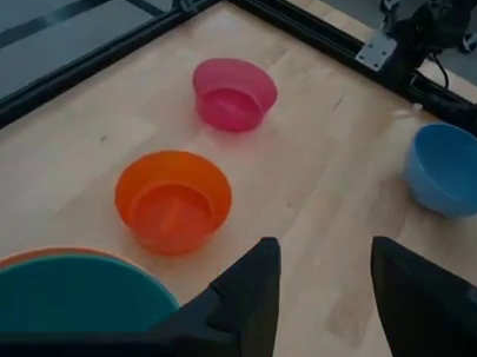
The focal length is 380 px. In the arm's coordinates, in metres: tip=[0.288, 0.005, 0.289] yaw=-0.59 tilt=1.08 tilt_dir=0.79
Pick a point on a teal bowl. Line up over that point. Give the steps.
Teal bowl: pixel (60, 292)
Going straight down, the gripper lands: below the picture
Error right in the picture: about -0.122 m
Error up in the picture: about 0.067 m
Picture right, in the arm's axes = (cos(yaw), sin(yaw)) = (cos(-0.59), sin(-0.59)) = (0.831, -0.556)
Picture up, in the arm's axes = (-sin(yaw), cos(yaw)) = (0.556, 0.831)
Move = error right * picture right + error up * picture up = -0.122 * (0.831, -0.556) + 0.067 * (0.556, 0.831) = (-0.064, 0.124) m
New position = tip + move = (0.288, 0.005) + (-0.064, 0.124) = (0.224, 0.129) m
Distance to move = sqrt((-0.064)^2 + 0.124^2) = 0.140 m
Lined up already (within 0.02 m)? 0.140 >= 0.02, so no
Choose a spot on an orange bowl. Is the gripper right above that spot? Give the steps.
Orange bowl: pixel (172, 194)
Going straight down, the gripper lands: below the picture
Error right in the picture: about -0.066 m
Error up in the picture: about 0.224 m
Picture right, in the arm's axes = (cos(yaw), sin(yaw)) = (cos(-0.59), sin(-0.59)) = (0.831, -0.556)
Picture up, in the arm's axes = (-sin(yaw), cos(yaw)) = (0.556, 0.831)
Move = error right * picture right + error up * picture up = -0.066 * (0.831, -0.556) + 0.224 * (0.556, 0.831) = (0.070, 0.223) m
New position = tip + move = (0.288, 0.005) + (0.070, 0.223) = (0.358, 0.228) m
Distance to move = sqrt(0.070^2 + 0.223^2) = 0.234 m
Lined up (within 0.02 m)? 0.234 >= 0.02, so no
